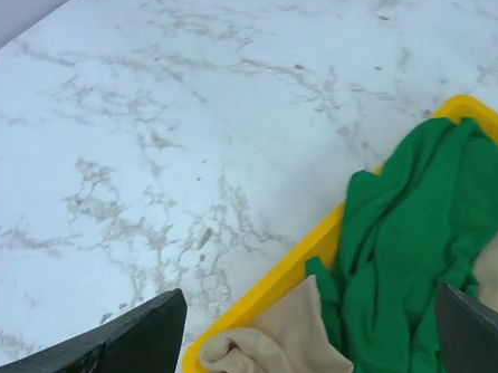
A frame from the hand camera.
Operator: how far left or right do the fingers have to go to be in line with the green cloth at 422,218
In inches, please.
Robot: Looks like 3.8 in to the right.
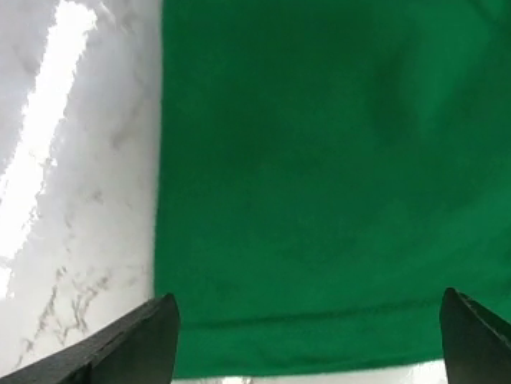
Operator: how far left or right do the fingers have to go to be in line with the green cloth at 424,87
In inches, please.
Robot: Looks like 1.5 in to the right.
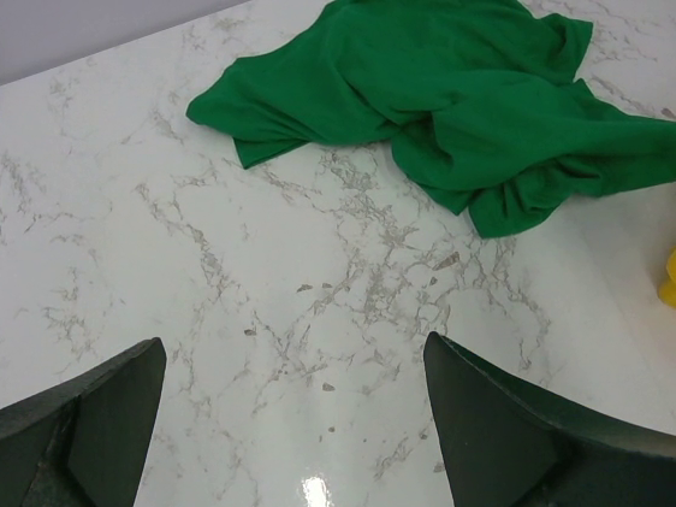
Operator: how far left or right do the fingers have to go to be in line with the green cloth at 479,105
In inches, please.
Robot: Looks like 5.8 in to the right.
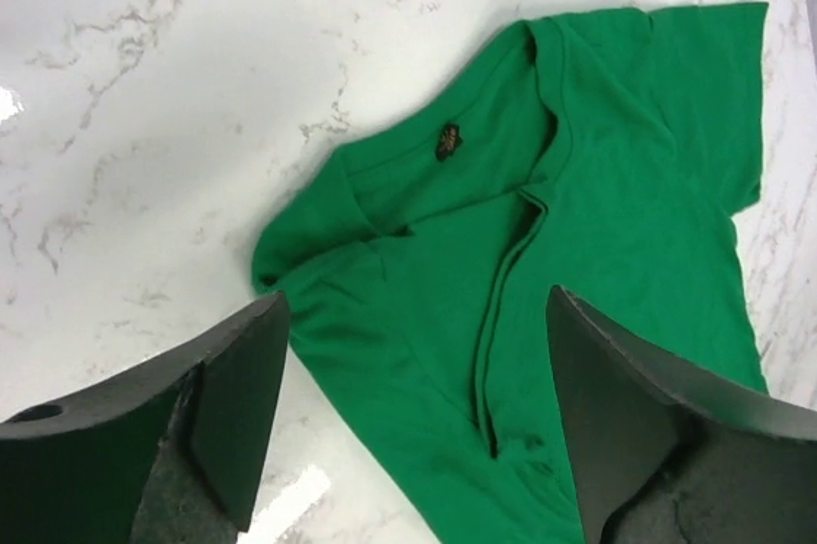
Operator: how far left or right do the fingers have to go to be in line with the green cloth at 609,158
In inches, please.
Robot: Looks like 4.9 in to the right.
